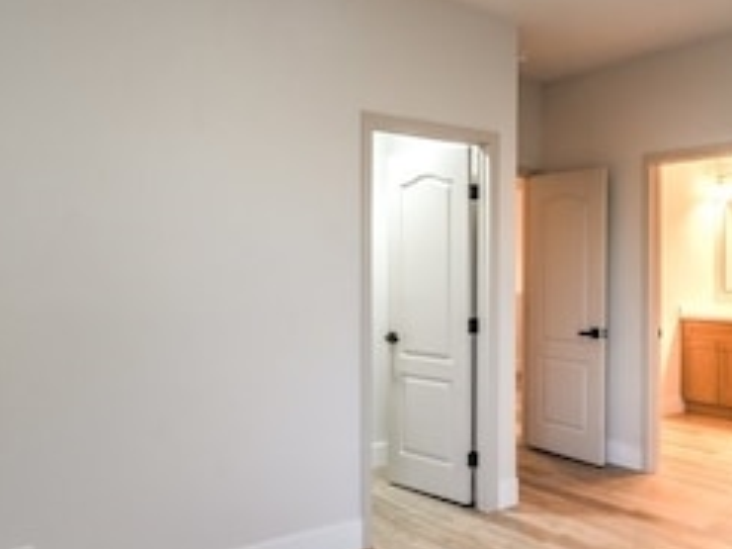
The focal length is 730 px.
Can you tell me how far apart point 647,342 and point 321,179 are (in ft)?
7.99

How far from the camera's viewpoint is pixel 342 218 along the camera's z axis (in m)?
3.75

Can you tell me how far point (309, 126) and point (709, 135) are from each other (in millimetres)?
2419

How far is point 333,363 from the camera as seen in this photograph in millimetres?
3729

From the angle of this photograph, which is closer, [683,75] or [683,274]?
[683,75]

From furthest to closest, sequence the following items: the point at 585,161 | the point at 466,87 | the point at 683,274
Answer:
the point at 683,274 → the point at 585,161 → the point at 466,87

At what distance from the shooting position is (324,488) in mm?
3690

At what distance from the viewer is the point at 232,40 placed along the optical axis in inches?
140

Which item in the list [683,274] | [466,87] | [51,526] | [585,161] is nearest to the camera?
[51,526]

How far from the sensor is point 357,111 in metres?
3.79

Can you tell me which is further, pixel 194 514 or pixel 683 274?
pixel 683 274

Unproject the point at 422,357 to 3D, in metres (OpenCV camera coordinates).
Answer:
(0.40, 0.52, 4.59)

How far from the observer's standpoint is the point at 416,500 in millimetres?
4517

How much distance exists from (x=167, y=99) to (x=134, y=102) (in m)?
0.12

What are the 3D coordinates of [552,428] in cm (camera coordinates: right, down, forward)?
(145, 119, 540)

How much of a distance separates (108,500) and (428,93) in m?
2.39

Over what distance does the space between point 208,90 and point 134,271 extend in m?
0.83

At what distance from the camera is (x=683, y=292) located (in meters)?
6.84

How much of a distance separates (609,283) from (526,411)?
136 centimetres

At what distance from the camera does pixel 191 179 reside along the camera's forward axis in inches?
136

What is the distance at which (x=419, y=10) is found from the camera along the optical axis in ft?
13.0

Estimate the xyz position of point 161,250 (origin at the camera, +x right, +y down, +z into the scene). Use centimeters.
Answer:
(-75, -8, 339)

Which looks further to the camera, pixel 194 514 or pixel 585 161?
pixel 585 161
